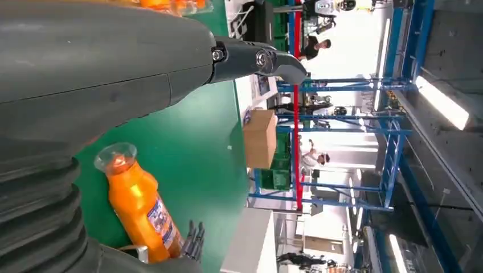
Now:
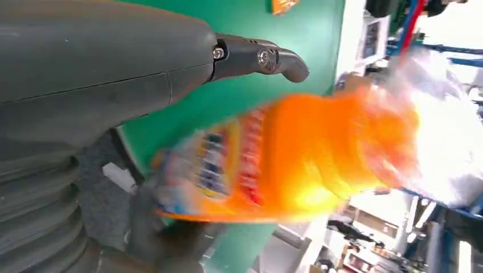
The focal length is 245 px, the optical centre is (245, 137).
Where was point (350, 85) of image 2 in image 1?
[256, 118]
